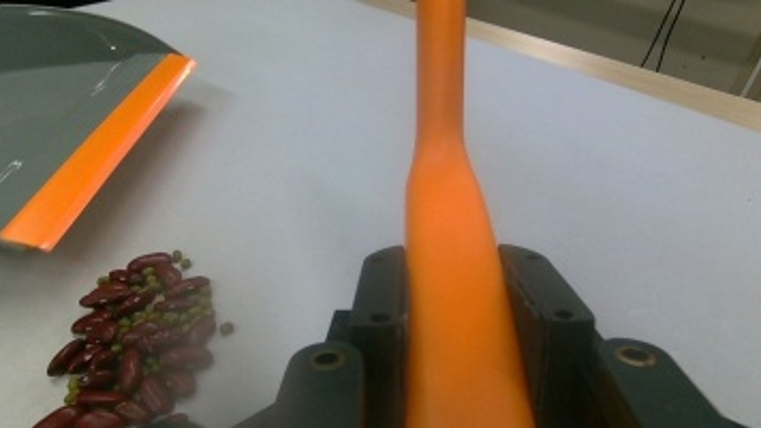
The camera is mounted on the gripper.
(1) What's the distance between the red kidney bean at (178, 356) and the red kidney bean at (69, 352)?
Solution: 0.037 m.
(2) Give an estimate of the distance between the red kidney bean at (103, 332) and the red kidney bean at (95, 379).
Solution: 0.019 m.
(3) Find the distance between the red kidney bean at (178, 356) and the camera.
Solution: 0.164 m.
